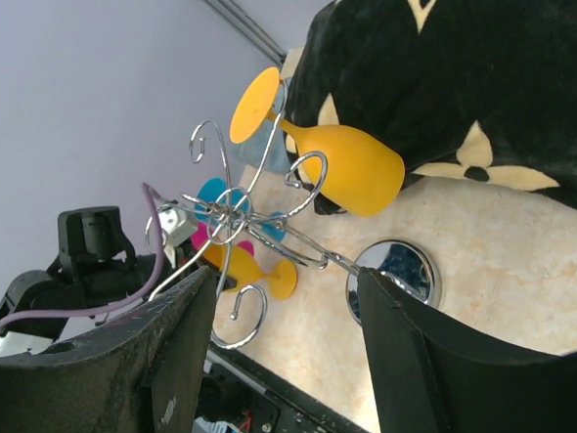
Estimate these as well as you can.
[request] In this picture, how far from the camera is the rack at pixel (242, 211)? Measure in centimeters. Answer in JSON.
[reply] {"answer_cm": 34.9}
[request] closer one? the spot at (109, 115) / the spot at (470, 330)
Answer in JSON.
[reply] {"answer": "spot at (470, 330)"}
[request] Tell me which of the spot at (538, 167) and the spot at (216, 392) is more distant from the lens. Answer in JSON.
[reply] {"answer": "spot at (216, 392)"}
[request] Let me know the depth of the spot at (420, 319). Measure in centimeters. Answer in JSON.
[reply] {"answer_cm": 9.1}
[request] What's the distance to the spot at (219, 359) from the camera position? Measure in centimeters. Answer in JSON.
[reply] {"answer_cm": 76.2}
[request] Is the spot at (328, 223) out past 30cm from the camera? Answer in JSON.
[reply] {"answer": true}
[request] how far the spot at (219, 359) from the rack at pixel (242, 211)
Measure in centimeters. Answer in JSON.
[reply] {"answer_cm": 51.3}
